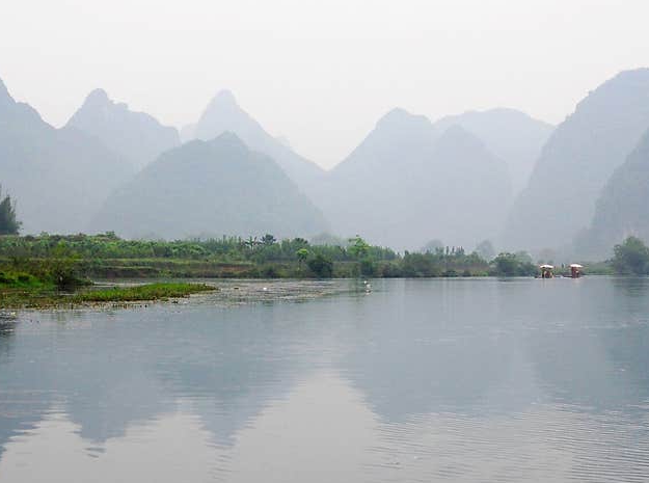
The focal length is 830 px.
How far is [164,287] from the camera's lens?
66422 millimetres

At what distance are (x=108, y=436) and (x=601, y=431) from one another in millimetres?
8956

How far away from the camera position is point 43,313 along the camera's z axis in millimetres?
42410

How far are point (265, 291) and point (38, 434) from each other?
58.1m

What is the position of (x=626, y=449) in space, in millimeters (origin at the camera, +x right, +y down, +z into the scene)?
(5035, 3461, 13625)

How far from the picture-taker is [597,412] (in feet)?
55.9

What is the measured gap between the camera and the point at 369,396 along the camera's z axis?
754 inches

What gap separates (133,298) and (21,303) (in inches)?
308

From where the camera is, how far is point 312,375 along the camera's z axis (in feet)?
74.2

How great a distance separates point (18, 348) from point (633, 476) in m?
21.2

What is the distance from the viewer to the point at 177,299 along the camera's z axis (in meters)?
56.2

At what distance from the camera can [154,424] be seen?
1584 cm

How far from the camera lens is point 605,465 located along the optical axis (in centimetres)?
1254

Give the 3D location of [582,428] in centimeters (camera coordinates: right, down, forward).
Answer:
(484, 351, 1541)

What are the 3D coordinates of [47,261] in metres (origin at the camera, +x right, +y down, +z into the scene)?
(-24.00, 1.74, 72.82)

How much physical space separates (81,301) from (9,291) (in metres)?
9.66

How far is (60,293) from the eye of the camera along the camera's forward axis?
190ft
